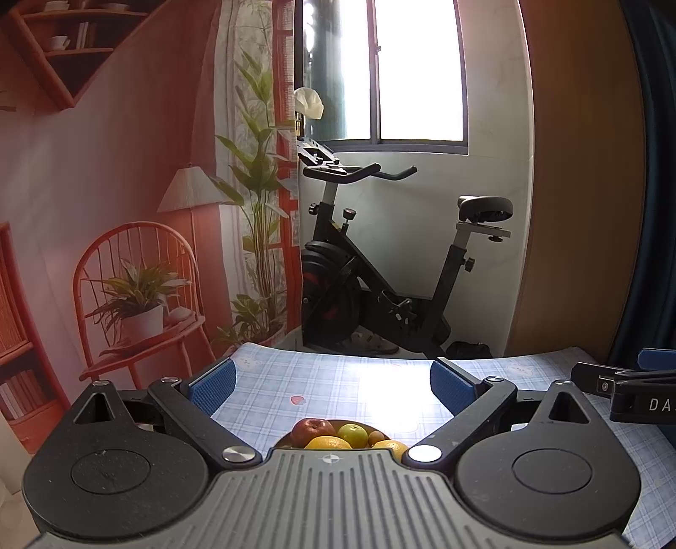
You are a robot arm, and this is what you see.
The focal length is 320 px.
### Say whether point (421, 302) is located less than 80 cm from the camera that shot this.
No.

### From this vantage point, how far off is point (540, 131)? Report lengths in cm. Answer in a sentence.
Along the camera's viewing axis, point (540, 131) is 54.1 cm out.

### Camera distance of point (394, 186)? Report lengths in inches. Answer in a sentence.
The estimated depth of point (394, 186) from the camera is 55.2 in.

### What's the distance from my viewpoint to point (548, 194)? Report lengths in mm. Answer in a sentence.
Measured from the camera, point (548, 194) is 576 mm away.

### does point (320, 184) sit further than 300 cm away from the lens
No.

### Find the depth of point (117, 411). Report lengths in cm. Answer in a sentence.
Point (117, 411) lies at roughly 7.1 cm from the camera.

